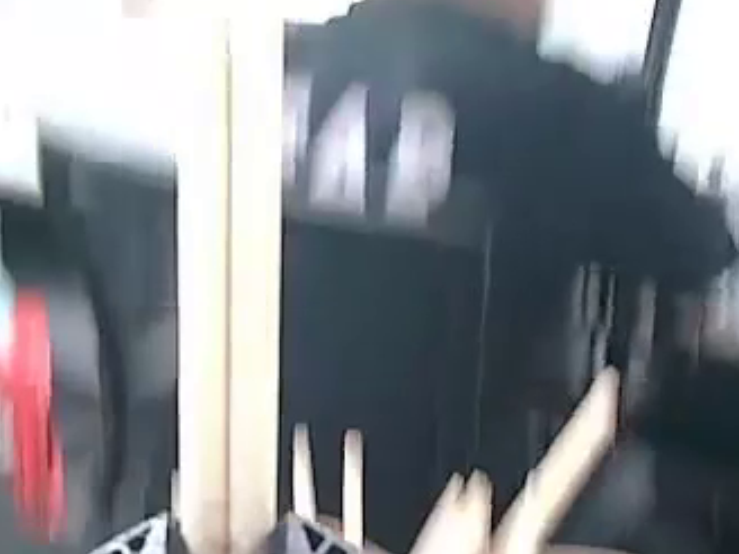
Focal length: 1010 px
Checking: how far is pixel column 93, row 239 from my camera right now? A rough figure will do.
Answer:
The distance between the lens and pixel column 93, row 239 is 0.93 m.
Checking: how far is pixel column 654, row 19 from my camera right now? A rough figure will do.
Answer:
The distance between the lens and pixel column 654, row 19 is 1.79 m.
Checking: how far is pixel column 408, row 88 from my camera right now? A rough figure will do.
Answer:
The distance between the lens and pixel column 408, row 88 is 0.84 m.
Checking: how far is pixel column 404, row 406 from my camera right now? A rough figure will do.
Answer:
The distance between the lens and pixel column 404, row 406 is 0.84 m.
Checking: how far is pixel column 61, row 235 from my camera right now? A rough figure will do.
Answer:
The distance between the lens and pixel column 61, row 235 is 0.95 m.
